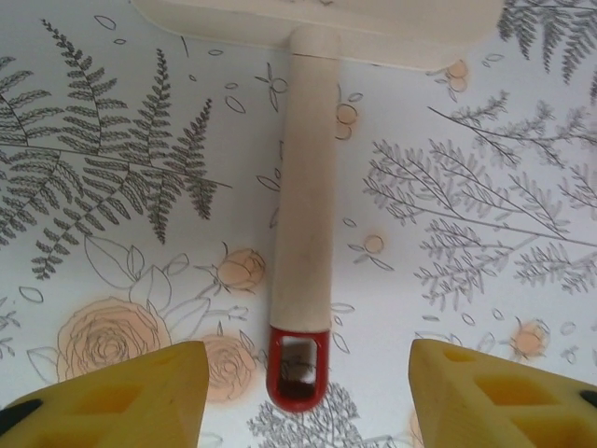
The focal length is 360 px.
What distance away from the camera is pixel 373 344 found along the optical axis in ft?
0.52

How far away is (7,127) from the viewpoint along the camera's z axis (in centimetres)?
13.6

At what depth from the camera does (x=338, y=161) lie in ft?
0.52

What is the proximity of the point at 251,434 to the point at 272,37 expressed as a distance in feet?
0.55

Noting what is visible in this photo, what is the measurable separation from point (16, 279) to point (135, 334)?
48mm

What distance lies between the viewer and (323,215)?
0.492 ft

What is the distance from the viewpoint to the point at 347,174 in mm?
159

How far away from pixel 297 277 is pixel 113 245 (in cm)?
7.3

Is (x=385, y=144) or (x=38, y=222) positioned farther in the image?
(x=385, y=144)

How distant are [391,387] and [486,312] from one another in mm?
57

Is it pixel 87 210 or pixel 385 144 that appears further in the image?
pixel 385 144

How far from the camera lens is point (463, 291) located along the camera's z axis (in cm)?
16.6

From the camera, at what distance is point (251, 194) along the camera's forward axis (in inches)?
5.95

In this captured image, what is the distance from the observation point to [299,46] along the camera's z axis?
159 mm

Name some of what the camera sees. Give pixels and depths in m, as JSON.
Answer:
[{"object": "cream-handled brush", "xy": [303, 215], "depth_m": 0.148}]

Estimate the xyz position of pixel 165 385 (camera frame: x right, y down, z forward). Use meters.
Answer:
(-0.026, 0.031, 0.070)

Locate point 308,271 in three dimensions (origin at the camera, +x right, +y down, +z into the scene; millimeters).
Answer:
(3, 19, 146)

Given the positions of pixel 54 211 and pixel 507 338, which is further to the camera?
pixel 507 338
